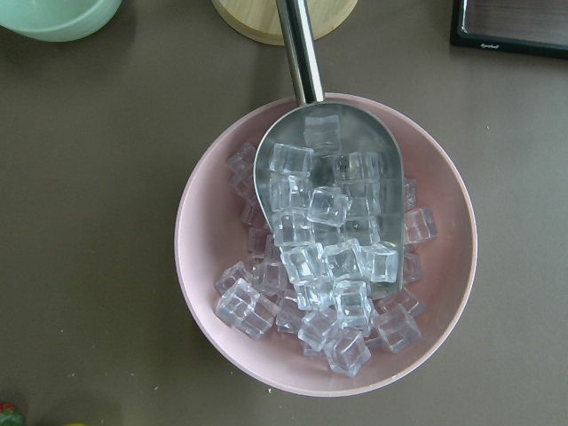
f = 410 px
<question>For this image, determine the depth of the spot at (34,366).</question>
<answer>35.7 centimetres.</answer>
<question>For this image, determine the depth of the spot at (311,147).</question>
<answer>28.2 centimetres.</answer>
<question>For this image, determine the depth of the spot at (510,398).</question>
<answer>35.1 centimetres.</answer>
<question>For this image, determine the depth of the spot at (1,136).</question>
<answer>37.7 centimetres.</answer>
